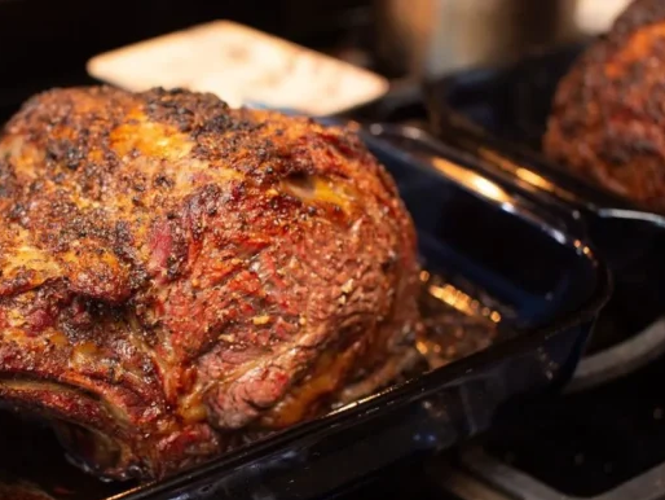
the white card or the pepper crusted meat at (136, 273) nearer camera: the pepper crusted meat
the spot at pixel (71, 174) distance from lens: 552 mm
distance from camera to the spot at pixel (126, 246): 522 mm
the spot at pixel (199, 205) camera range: 526 mm
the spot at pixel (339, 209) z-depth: 548 mm
